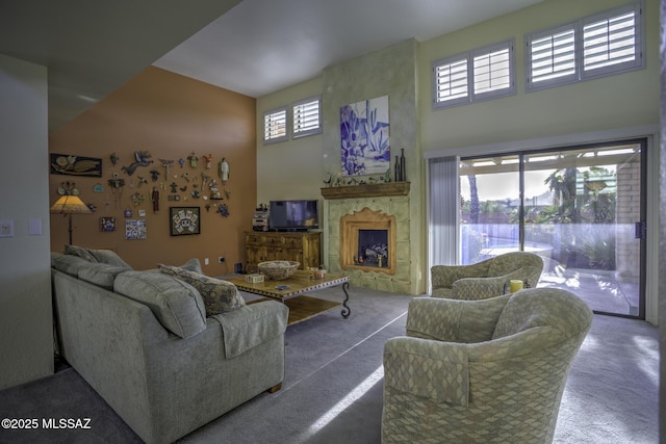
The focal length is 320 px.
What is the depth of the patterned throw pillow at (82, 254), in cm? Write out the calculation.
Opposite edges: (63, 250), (97, 260)
Real span: about 33.0 cm
Apparent span = sqrt((97 - 63)^2 + (260 - 250)^2) = 35 px
Depth = focal length * real span / apparent span = 320 * 33.0 / 35 = 301.7 cm
